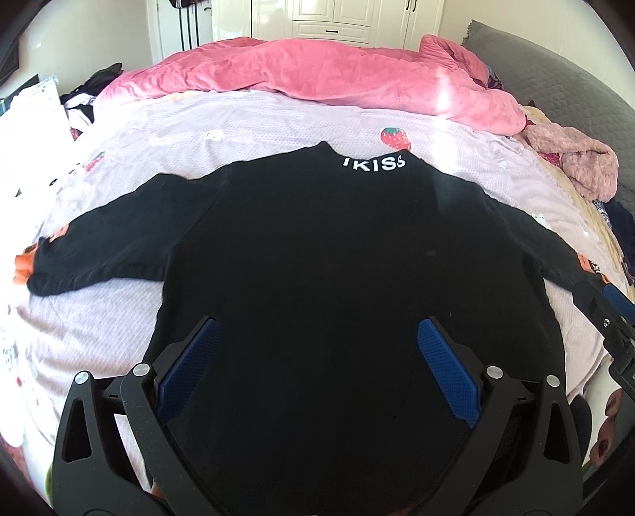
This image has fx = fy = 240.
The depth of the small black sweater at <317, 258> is 0.218 m.
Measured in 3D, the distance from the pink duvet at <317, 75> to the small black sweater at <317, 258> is 0.448 m.
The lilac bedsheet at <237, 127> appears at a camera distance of 0.364 m.
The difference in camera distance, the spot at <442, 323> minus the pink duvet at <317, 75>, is -0.247 m.
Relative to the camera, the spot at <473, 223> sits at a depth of 0.266 m.
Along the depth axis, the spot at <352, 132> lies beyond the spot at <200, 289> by 0.194 m.
